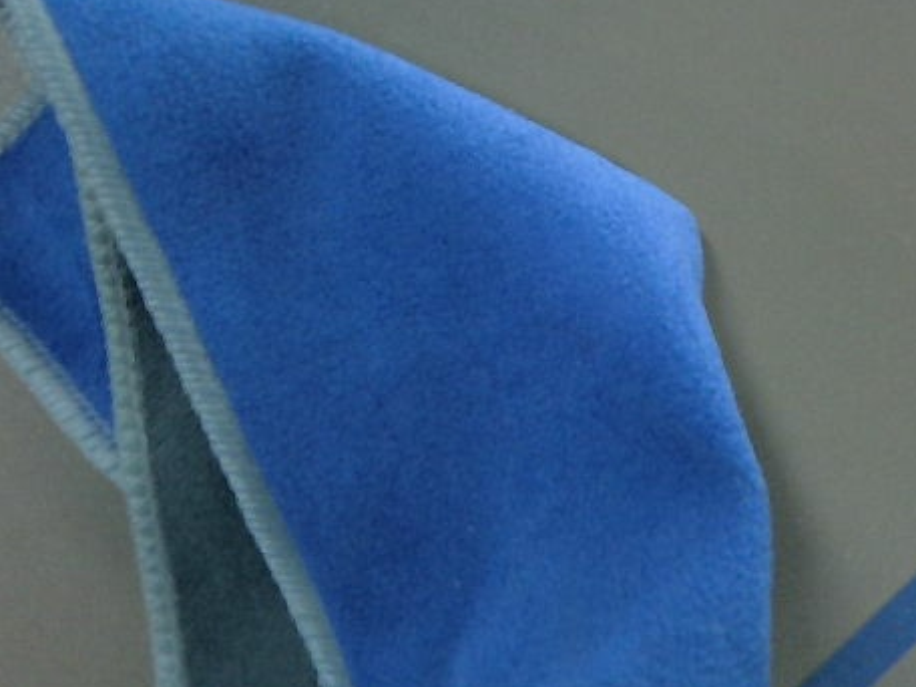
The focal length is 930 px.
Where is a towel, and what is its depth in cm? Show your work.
Pixel: (378, 348)
Opposite edges: (3, 355), (720, 355)
Size in pixels = 720 - 3 = 717 px
True size: about 14.5 cm
Depth = focal length * true size / size in pixels = 930 * 14.5 / 717 = 18.8 cm
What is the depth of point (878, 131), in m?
0.215
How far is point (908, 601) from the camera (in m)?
0.201
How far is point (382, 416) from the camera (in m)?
0.188
